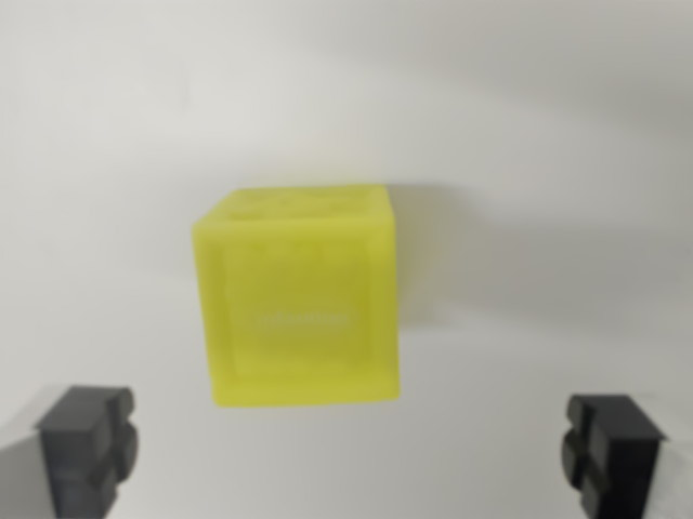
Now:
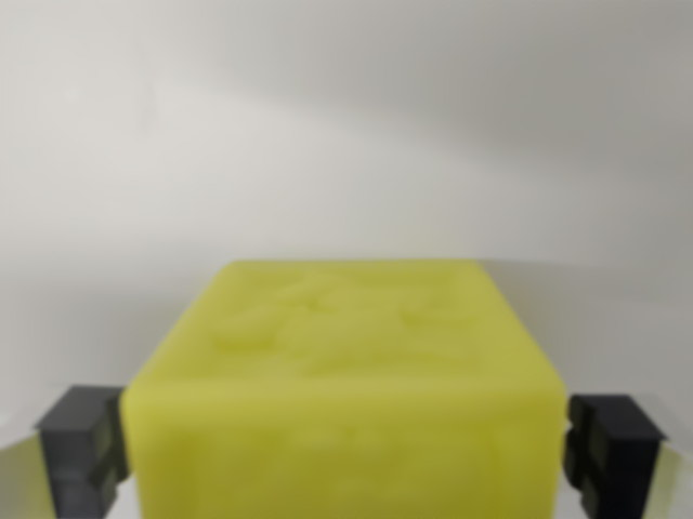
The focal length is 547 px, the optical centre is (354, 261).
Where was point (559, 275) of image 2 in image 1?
[429, 193]
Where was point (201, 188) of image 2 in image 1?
[213, 145]
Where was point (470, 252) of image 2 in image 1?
[375, 180]
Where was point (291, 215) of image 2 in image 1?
[267, 160]
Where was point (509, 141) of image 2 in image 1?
[392, 112]
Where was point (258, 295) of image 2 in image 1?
[247, 200]
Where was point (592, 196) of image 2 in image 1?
[444, 144]
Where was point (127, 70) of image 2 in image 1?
[169, 77]
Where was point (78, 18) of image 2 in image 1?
[141, 48]
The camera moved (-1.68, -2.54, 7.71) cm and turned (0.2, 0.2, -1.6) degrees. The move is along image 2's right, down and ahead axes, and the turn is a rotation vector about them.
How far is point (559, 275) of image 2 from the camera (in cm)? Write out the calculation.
Same point in image 1: (429, 193)
Lens distortion: small
With the camera's turn undone = (429, 193) rotated by (-0.2, -0.2, 1.6) degrees = (429, 197)
Disparity in x = 429 − 559 = -130 px
Pixels from centre = 429 − 354 = 75 px
Depth = (focal length × move right − pixels from centre × move ahead) / disparity = (547 × (-1.68) − 75 × 7.71) / (-130) = (-918.96 − 578.25) / (-130) = -1497.21 / (-130) = 11.5 cm
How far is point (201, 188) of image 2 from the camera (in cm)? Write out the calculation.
Same point in image 1: (213, 145)
Lens distortion: small
With the camera's turn undone = (213, 145) rotated by (-0.2, -0.2, 1.6) degrees = (214, 143)
Disparity in y = 143 − 188 = -45 px
Pixels from centre = 143 − 261 = -118 px
Depth = (focal length × move down − pixels from centre × move ahead) / disparity = (547 × (-2.54) − (-118) × 7.71) / (-45) = (-1389.38 − (-909.78)) / (-45) = -479.6 / (-45) = 10.7 cm
